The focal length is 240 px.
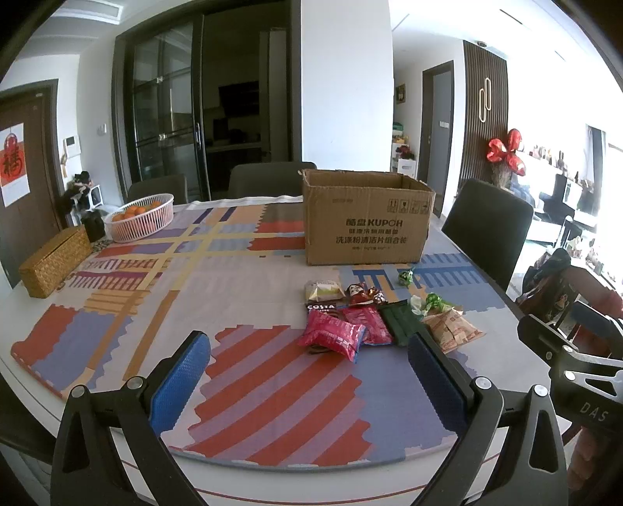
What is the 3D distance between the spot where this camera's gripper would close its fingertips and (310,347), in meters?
0.16

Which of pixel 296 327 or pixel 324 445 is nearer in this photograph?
pixel 324 445

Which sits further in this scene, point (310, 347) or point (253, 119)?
point (253, 119)

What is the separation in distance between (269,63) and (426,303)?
1818 mm

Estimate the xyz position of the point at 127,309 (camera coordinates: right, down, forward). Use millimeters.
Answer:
(-319, 78, 328)

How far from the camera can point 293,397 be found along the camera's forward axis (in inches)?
8.89

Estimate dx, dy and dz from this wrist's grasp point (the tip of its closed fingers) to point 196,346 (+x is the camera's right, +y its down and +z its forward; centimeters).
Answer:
(-4.9, 0.1, -3.8)

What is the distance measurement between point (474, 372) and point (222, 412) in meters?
0.30

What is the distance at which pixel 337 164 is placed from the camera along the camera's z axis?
4.841 ft

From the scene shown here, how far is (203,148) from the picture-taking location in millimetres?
1495

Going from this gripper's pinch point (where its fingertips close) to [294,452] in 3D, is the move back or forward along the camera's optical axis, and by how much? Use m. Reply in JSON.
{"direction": "forward", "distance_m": 0.042}

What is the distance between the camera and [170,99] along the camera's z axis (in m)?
1.26

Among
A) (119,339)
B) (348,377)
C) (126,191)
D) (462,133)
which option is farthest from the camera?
(462,133)

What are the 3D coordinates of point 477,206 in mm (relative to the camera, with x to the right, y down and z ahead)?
(656, -226, 740)

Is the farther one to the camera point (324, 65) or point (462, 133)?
point (462, 133)

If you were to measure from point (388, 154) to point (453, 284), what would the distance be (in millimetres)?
1331

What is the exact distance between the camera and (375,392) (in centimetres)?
22.6

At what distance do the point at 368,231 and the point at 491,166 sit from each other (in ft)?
9.04

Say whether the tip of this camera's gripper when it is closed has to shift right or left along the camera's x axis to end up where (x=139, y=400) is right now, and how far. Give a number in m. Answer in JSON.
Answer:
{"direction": "left", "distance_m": 0.053}

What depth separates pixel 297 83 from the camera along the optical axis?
1.18 meters

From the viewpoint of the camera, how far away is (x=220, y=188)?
1794 millimetres

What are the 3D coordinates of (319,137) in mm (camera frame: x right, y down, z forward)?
(69, -814, 1379)

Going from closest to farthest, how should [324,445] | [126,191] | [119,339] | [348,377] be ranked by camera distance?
1. [324,445]
2. [348,377]
3. [119,339]
4. [126,191]

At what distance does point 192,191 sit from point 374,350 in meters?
1.87

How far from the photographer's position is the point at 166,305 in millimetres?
343

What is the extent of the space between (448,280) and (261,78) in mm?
1803

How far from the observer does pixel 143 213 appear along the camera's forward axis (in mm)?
553
